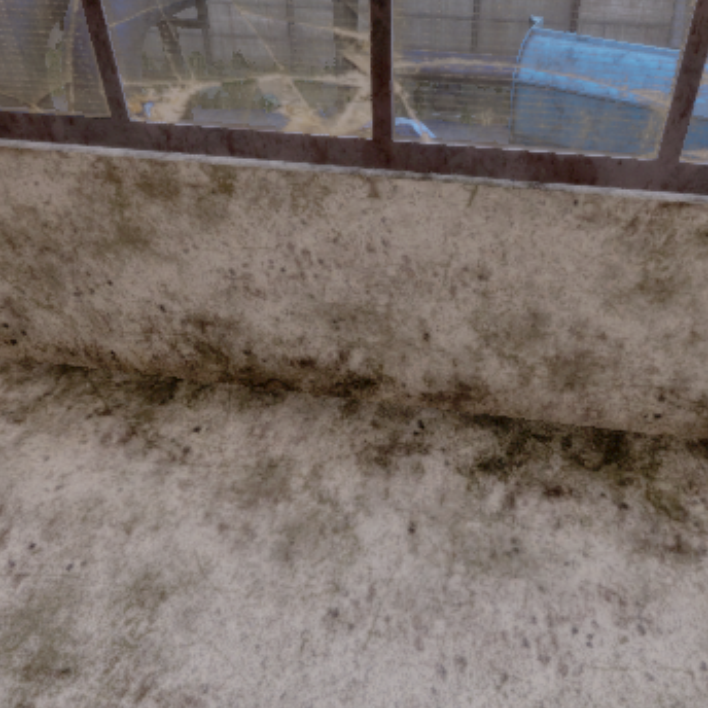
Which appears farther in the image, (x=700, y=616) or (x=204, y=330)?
(x=204, y=330)

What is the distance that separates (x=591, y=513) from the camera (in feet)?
5.97

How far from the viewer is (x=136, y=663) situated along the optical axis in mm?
1579

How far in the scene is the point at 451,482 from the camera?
1933mm

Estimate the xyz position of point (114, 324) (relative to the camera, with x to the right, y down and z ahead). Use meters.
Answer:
(-0.78, -0.10, 2.26)

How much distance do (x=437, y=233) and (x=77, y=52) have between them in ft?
15.2

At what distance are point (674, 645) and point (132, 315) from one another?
182cm

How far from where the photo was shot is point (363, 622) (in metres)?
1.62

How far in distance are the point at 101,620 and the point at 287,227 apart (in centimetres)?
110

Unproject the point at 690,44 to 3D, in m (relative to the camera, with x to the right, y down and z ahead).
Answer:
(0.75, -0.69, 1.37)

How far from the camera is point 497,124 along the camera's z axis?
17388mm

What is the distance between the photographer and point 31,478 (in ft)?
6.67

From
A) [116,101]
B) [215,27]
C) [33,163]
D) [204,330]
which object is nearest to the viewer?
[116,101]

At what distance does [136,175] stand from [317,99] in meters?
18.7

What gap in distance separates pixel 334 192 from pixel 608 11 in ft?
67.3

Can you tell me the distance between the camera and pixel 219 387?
7.57ft

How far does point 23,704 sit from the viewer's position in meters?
1.53

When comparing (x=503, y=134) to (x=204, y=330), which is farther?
(x=503, y=134)

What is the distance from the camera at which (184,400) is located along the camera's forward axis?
2.27m

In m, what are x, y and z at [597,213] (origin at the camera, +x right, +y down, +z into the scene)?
(0.63, -0.37, 1.63)

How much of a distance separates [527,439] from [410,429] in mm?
373

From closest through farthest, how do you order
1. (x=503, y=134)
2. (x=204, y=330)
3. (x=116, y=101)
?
1. (x=116, y=101)
2. (x=204, y=330)
3. (x=503, y=134)
